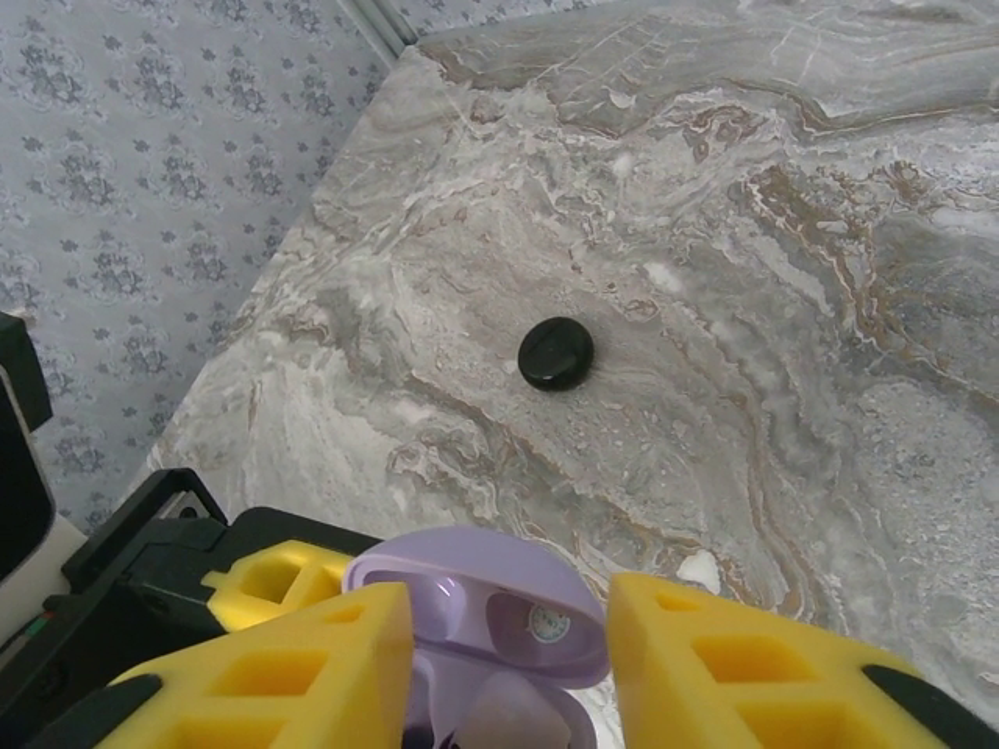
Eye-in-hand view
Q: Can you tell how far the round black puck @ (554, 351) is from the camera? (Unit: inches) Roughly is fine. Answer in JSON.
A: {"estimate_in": 15}
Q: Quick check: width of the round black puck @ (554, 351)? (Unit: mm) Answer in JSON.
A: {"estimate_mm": 47}
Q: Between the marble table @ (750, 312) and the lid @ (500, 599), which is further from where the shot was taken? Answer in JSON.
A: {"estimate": "marble table"}
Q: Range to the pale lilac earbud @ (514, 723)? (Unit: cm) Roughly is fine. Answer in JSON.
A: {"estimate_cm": 10}
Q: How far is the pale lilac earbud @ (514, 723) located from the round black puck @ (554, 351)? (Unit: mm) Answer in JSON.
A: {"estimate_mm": 288}
